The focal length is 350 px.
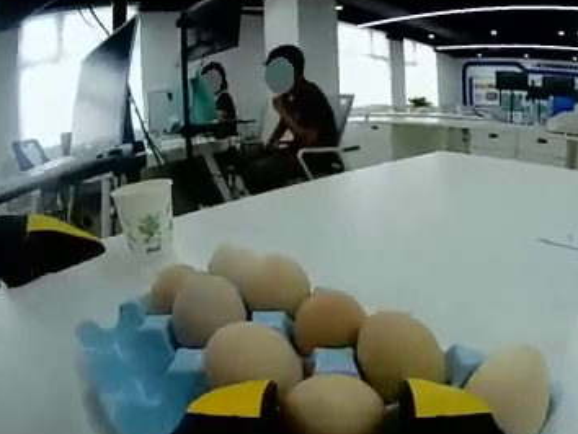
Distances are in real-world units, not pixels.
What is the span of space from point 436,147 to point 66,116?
4402 millimetres

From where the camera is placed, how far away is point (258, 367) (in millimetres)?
123

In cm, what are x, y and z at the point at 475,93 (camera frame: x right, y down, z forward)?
(348.4, -240.1, 555.8)

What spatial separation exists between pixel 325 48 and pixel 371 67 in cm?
181.1

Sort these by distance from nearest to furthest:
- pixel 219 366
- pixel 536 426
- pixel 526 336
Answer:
pixel 536 426
pixel 219 366
pixel 526 336

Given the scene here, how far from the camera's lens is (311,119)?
76.89 inches

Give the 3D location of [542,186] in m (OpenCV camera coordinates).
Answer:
(0.474, -0.060, 0.519)

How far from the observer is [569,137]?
174.4 cm

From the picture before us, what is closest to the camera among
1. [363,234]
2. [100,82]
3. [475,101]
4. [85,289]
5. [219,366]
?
[219,366]

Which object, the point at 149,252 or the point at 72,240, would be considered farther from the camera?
the point at 149,252

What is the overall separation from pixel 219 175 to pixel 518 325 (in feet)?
6.673

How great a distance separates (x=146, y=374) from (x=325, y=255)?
0.224m

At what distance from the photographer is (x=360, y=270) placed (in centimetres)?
30.6

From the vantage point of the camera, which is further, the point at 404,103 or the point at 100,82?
the point at 404,103

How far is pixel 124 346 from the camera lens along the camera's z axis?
19.0 centimetres

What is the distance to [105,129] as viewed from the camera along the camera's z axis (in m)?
0.544

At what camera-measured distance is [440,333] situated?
20.4cm

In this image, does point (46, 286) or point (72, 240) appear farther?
point (46, 286)

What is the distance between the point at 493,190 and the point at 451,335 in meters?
0.426

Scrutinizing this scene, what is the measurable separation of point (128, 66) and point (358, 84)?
18.945ft

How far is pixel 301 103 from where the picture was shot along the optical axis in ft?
6.329

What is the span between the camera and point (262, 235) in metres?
0.417

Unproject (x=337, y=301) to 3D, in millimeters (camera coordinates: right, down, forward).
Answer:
(22, 40, 157)
